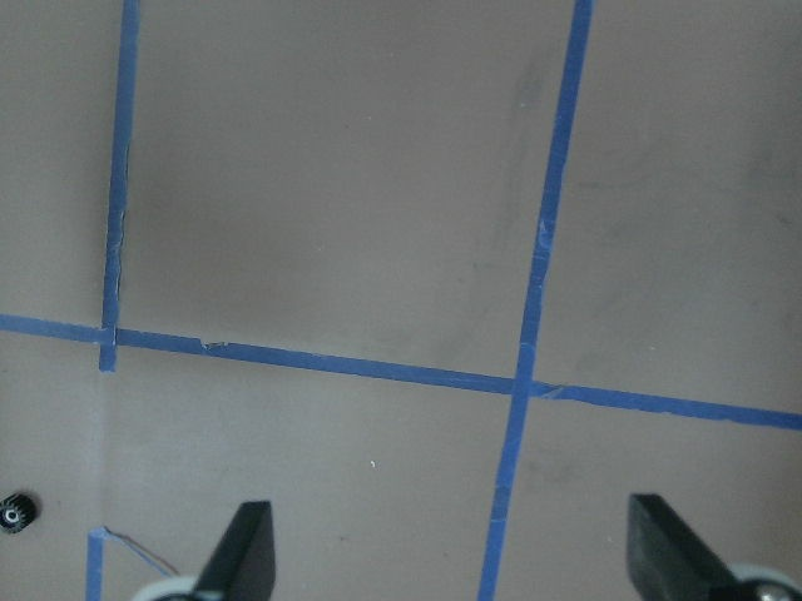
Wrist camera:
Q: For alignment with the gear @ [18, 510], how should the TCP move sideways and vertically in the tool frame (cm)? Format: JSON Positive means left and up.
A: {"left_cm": 24.9, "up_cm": -9.3}
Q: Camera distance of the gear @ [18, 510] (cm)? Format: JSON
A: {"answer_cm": 35.6}
